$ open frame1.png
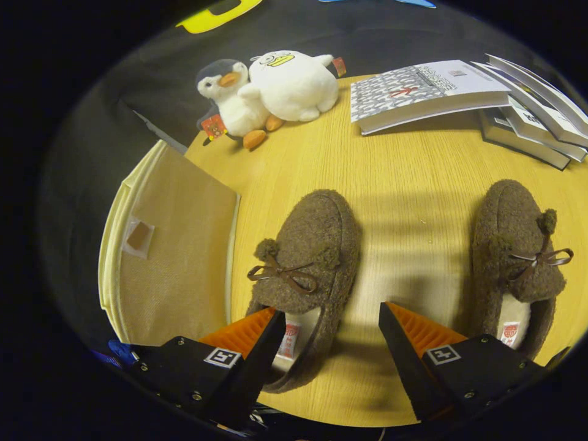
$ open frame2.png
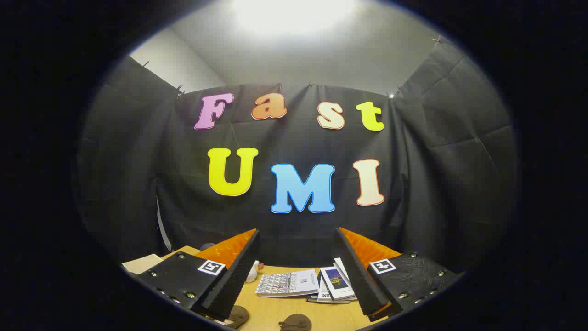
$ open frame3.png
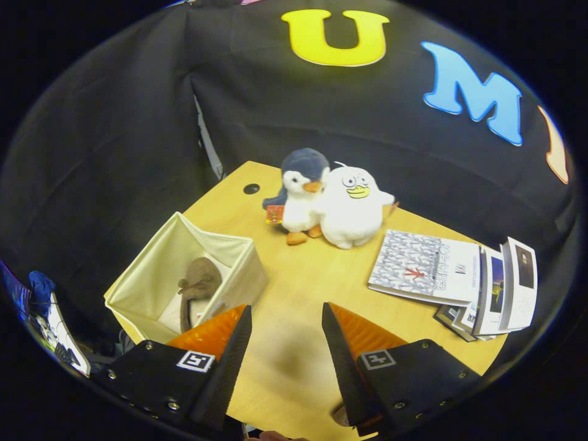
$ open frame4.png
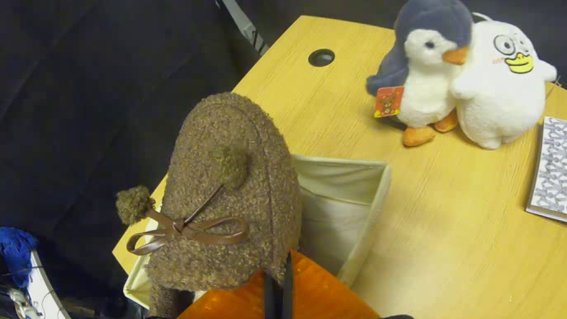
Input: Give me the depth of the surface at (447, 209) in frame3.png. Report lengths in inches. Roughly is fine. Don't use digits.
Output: twenty-two inches
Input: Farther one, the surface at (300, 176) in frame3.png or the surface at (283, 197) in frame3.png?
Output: the surface at (283, 197) in frame3.png
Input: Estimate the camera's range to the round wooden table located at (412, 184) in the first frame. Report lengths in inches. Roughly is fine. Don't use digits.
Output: eight inches
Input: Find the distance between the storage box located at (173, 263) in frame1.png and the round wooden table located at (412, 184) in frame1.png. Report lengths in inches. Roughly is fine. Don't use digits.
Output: twelve inches
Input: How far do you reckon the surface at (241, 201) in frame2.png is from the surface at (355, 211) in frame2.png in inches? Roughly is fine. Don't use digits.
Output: twenty-seven inches
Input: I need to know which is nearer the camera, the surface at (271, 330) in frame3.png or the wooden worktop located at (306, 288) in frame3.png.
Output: the surface at (271, 330) in frame3.png
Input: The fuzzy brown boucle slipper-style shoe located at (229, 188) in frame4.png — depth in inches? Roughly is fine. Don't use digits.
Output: five inches
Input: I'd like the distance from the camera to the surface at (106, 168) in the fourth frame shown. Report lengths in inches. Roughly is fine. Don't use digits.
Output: thirty inches
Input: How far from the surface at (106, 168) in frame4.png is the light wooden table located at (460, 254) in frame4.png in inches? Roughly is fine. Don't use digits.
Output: thirty-seven inches
